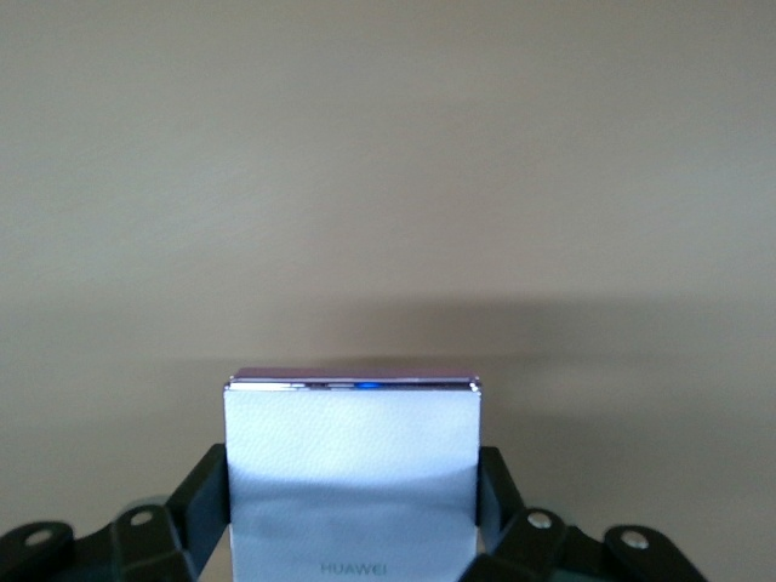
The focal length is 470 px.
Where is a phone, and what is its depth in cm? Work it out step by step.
Location: (352, 463)
Edges: (229, 475), (475, 475)
Apparent size = 475 − 229 = 246 px
True size ≈ 7.3 cm
Depth = focal length × true size ÷ apparent size = 470 × 7.3 ÷ 246 = 13.9 cm
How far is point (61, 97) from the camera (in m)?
0.203
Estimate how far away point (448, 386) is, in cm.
13.6
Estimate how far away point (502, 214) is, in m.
0.208
